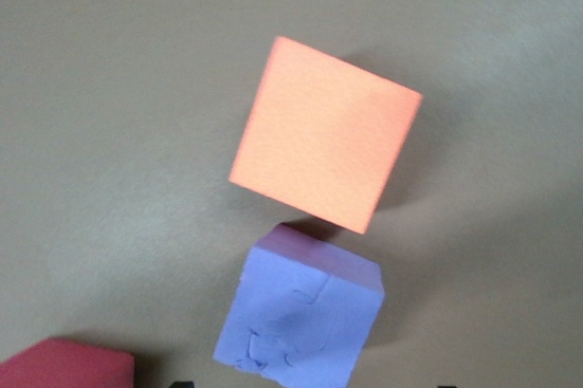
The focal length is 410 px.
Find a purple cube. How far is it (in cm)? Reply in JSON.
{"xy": [299, 319], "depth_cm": 18.1}
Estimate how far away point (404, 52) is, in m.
0.211
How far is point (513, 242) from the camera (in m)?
0.228
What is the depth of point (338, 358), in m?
0.184
